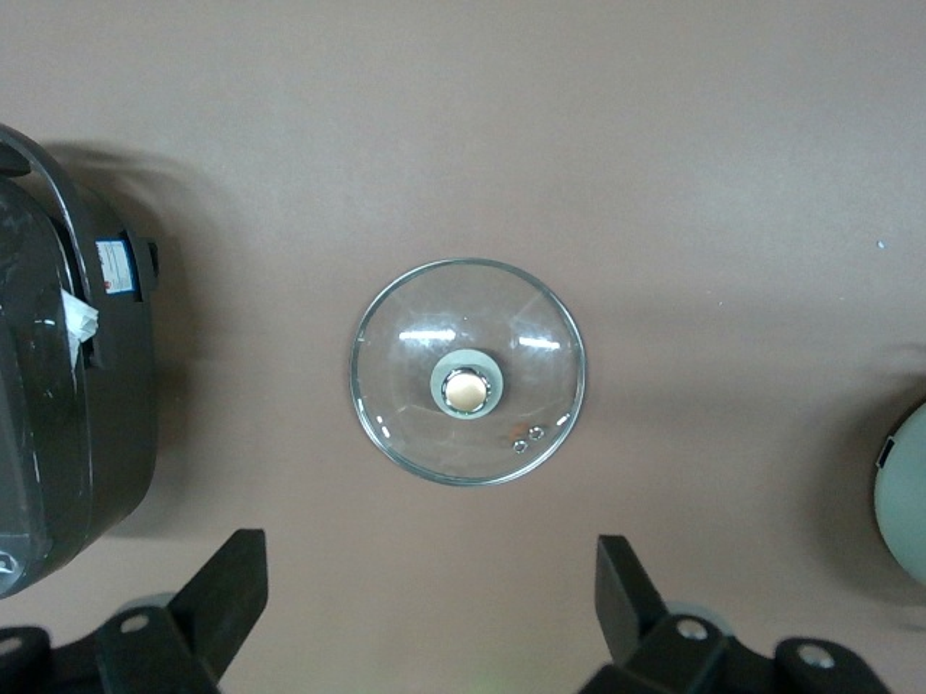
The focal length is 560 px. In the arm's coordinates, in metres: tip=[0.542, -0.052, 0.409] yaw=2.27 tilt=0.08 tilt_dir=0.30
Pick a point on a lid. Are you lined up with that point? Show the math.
Lid: pixel (468, 360)
Spot straight below the gripper: (469, 352)
Offset right in the picture: about -0.002 m
Offset up in the picture: about -0.005 m
Picture right, in the arm's axes = (cos(yaw), sin(yaw)) = (cos(2.27), sin(2.27)) = (-0.644, 0.765)
Picture up, in the arm's axes = (-sin(yaw), cos(yaw)) = (-0.765, -0.644)
Move = offset right * picture right + offset up * picture up = -0.002 * (-0.644, 0.765) + (-0.005) * (-0.765, -0.644) = (0.005, 0.002) m
Target = tip + move = (0.542, -0.052) + (0.005, 0.002) = (0.547, -0.050) m
Distance to move = sqrt(0.005^2 + 0.002^2) = 0.005 m
Lined up (within 0.02 m)? 0.005 < 0.02, so yes
